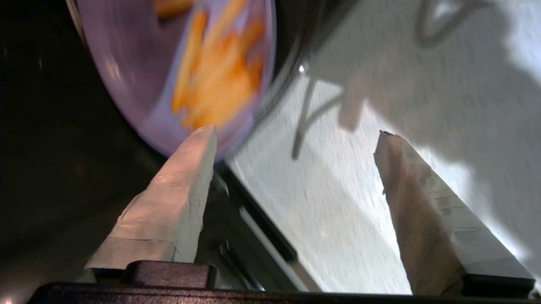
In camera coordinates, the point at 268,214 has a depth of 0.313 metres.
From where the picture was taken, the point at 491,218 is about 0.197 metres away.
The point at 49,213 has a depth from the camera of 0.237 metres.
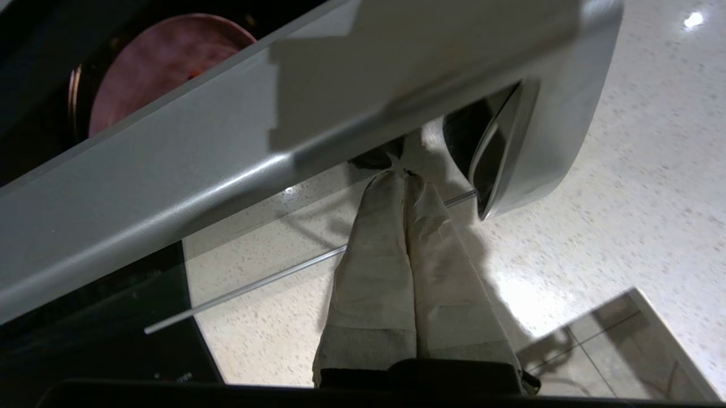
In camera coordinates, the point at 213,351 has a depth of 0.384 metres.
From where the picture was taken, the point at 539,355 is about 0.308 metres away.
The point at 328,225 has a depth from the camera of 0.351 metres.
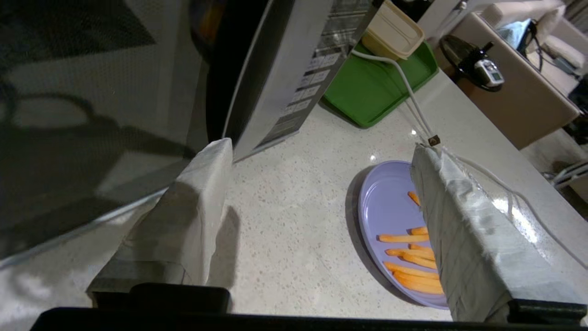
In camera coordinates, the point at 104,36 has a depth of 0.126 metres.
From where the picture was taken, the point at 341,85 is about 0.485 metres away.
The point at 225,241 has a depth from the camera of 0.286 metres.
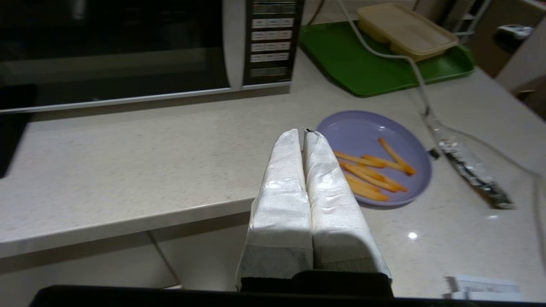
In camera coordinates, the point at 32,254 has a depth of 0.352 metres.
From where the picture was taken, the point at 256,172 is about 0.408 metres away.
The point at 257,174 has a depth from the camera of 0.406 metres.
